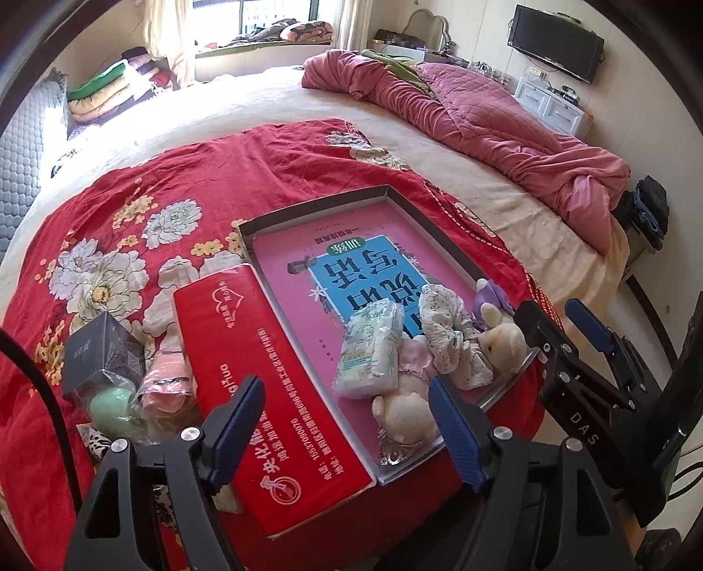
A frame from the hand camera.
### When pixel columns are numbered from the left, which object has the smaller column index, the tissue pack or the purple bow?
the tissue pack

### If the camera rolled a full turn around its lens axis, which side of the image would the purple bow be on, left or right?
right

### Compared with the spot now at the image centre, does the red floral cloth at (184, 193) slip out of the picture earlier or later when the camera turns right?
earlier

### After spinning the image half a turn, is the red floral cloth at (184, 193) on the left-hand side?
no

